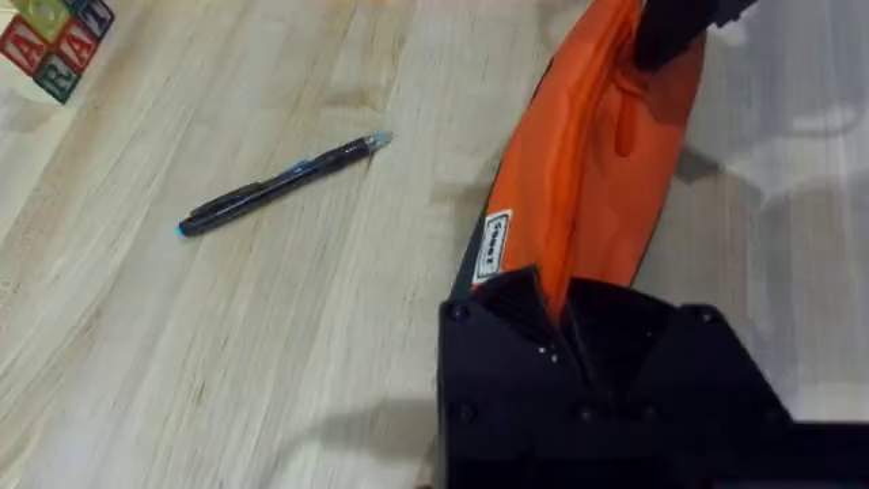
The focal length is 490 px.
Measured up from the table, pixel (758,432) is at 17.7 cm.
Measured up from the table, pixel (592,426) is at 17.6 cm.
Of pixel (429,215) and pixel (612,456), pixel (429,215) is lower.
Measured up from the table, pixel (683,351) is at 16.4 cm.
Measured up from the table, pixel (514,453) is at 17.8 cm.
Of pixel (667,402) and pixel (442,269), pixel (667,402) is higher.
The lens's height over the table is 26.7 cm.
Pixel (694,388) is 17.1 cm above the table.
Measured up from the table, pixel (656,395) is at 17.1 cm.
